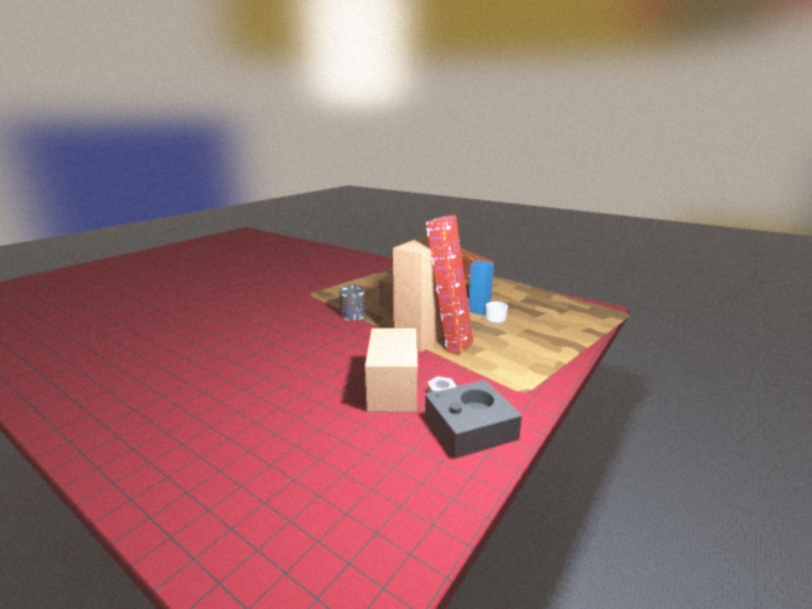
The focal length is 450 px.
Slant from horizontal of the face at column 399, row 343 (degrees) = 0
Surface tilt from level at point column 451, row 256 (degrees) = 79
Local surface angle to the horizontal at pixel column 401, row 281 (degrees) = 90
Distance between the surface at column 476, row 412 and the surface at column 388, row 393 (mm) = 131
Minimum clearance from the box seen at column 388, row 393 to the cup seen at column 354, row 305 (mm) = 207
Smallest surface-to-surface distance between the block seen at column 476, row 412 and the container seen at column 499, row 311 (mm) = 295
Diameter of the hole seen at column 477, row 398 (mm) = 47
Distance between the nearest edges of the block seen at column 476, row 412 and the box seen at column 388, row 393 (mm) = 16
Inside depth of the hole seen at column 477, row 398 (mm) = 23
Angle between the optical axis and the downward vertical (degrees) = 67
